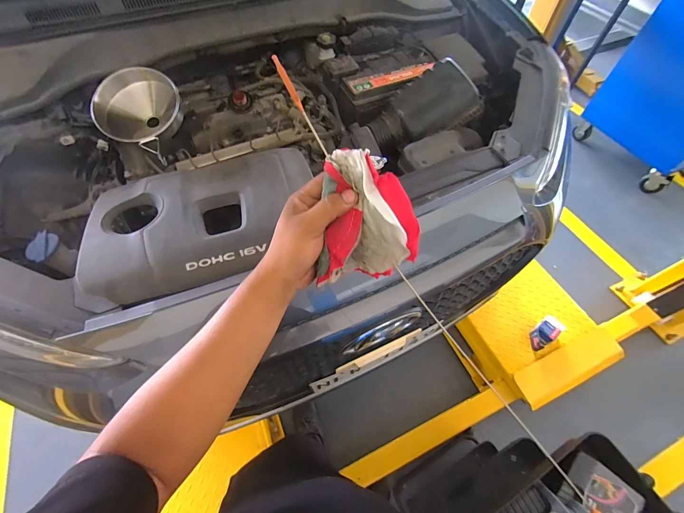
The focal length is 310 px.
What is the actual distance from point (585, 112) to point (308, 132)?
229.7 cm

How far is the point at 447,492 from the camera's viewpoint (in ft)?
2.733

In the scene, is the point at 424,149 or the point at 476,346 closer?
the point at 424,149

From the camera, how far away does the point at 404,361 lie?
53.32 inches

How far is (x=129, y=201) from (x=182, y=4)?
1.870ft

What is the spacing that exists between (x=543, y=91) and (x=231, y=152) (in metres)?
0.837

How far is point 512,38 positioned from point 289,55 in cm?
72.4

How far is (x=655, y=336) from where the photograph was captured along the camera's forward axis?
58.47 inches

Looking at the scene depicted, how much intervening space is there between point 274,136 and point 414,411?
3.912 feet

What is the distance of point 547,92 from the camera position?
81.6 centimetres

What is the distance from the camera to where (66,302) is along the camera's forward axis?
20.55 inches

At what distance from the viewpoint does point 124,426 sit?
27.4 centimetres

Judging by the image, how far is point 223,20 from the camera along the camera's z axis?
2.766 ft

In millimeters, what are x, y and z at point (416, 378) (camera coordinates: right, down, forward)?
(327, 533, 1335)

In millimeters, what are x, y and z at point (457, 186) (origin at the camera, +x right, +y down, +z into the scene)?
(256, -155, 674)

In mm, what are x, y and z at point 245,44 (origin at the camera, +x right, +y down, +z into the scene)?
(-286, -629, 907)

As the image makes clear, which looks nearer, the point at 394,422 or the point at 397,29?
the point at 397,29

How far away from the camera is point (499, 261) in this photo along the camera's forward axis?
0.725m

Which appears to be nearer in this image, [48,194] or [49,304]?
[49,304]

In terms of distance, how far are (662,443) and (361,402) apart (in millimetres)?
1397

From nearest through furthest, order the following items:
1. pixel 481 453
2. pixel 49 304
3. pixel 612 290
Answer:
pixel 49 304
pixel 481 453
pixel 612 290

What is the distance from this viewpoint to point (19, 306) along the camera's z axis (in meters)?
0.515

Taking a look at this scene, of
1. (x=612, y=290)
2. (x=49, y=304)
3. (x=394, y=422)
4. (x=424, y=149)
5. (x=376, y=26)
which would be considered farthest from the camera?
(x=612, y=290)
